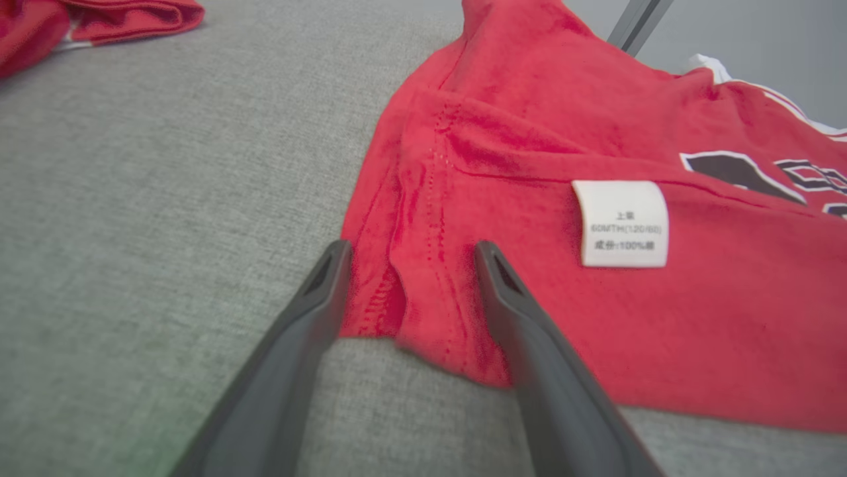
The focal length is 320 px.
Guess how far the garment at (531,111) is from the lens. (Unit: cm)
approximately 14.3 cm
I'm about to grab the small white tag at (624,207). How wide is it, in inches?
approximately 1.1 in
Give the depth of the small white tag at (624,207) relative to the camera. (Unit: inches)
approximately 4.1 in
